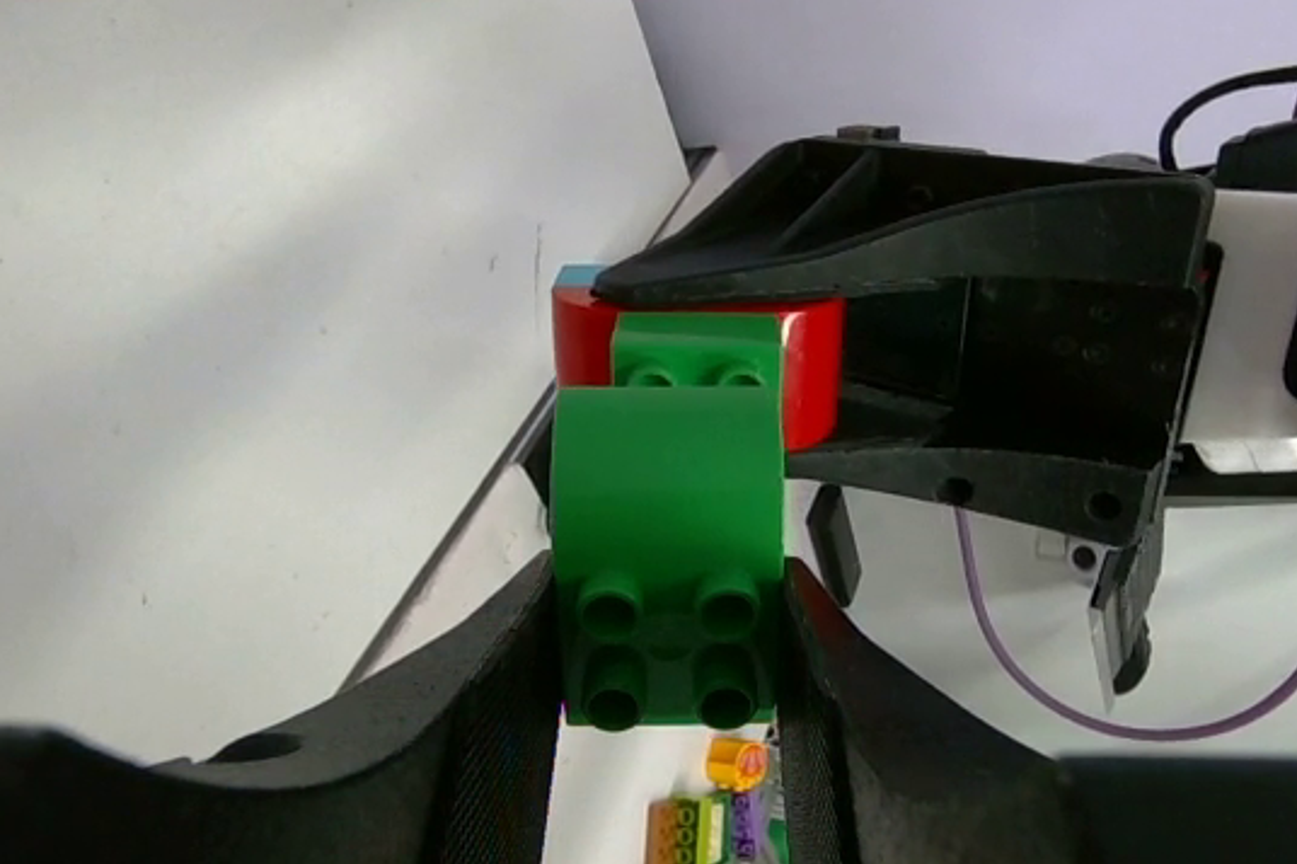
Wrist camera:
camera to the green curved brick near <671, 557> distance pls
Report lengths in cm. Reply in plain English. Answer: The green curved brick near <671, 557> has a depth from the camera of 12.6 cm.
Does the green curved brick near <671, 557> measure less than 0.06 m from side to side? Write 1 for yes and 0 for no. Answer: 1
